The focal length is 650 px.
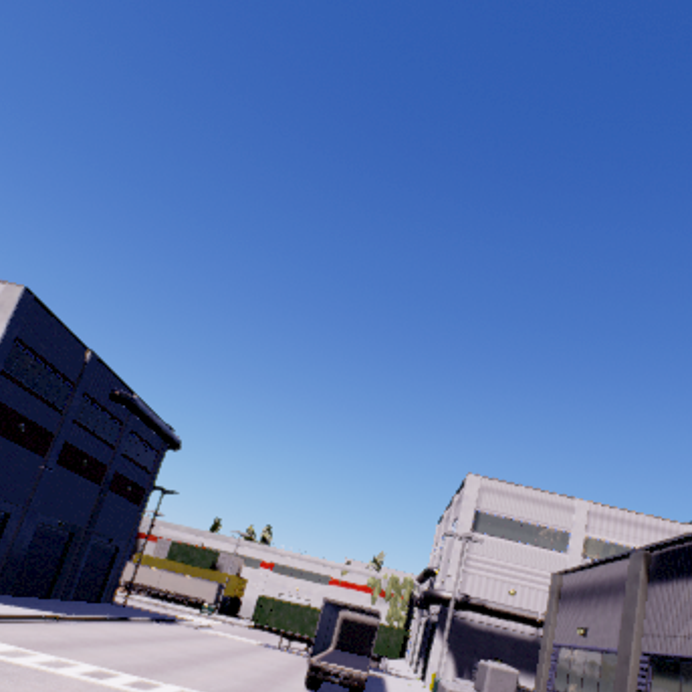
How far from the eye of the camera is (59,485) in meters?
41.0

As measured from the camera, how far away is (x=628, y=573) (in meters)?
15.7

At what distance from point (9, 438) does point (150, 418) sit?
1405 cm

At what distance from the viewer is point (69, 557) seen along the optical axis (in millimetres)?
43739

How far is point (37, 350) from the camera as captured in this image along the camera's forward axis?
36.6 meters

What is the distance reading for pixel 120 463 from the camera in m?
48.6

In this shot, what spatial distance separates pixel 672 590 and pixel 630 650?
211 centimetres

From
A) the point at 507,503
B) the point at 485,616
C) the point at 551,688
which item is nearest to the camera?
the point at 551,688

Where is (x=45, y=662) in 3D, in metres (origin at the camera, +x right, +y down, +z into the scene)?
(-9.32, 10.06, 19.97)

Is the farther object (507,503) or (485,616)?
(507,503)

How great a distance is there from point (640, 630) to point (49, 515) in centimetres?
3600

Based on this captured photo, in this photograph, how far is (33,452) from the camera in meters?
37.8

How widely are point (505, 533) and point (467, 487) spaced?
426 centimetres

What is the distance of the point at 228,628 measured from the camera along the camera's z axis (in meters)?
59.9

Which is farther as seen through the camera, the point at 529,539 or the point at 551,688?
the point at 529,539

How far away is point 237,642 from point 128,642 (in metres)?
16.9

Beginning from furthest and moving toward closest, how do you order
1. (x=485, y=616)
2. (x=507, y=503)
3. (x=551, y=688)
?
1. (x=507, y=503)
2. (x=485, y=616)
3. (x=551, y=688)

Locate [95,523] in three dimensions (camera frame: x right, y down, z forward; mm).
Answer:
(-17428, 12944, 46064)

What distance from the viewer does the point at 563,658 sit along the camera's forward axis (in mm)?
20143

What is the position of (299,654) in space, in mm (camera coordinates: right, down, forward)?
(-3454, 24019, 47424)

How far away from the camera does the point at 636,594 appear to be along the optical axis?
14.8 meters

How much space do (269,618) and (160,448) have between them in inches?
675
